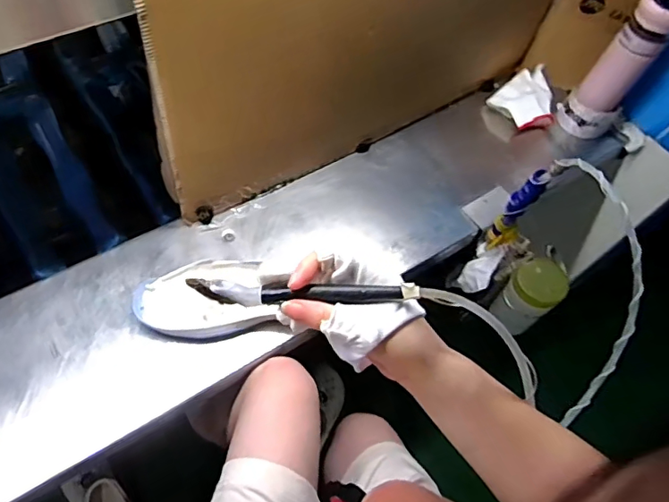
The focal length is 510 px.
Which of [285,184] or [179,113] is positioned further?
[285,184]

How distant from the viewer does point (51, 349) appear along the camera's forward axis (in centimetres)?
59.0

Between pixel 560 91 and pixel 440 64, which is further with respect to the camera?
pixel 560 91

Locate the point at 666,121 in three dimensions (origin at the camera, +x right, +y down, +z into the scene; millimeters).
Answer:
(558, -220, 937)

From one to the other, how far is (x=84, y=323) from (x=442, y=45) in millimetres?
675

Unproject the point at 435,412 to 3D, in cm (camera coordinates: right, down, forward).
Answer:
(7.4, 12.2, 39.5)

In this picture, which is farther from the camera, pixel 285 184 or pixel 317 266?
pixel 285 184

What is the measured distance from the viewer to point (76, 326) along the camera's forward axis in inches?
24.03

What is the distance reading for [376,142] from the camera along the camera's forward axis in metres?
0.865

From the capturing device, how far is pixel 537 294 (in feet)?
2.634

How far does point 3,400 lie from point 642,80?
1.059 m

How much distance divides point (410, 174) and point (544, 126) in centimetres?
29.5

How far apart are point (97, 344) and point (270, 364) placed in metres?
0.217

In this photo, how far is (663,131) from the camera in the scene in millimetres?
952

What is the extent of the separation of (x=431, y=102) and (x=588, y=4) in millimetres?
284

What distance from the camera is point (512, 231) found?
2.524 feet

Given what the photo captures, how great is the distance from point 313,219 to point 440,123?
1.069 feet

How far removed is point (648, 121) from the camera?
3.133ft

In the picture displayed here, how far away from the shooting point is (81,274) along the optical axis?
64.5 centimetres

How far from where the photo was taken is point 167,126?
557 mm

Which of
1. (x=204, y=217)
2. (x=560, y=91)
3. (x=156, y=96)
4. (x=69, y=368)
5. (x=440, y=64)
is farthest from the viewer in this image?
(x=560, y=91)

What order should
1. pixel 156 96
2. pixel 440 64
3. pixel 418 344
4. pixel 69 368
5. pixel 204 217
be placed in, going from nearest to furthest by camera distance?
1. pixel 418 344
2. pixel 156 96
3. pixel 69 368
4. pixel 204 217
5. pixel 440 64

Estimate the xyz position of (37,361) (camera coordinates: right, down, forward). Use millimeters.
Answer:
(-357, 133, 579)
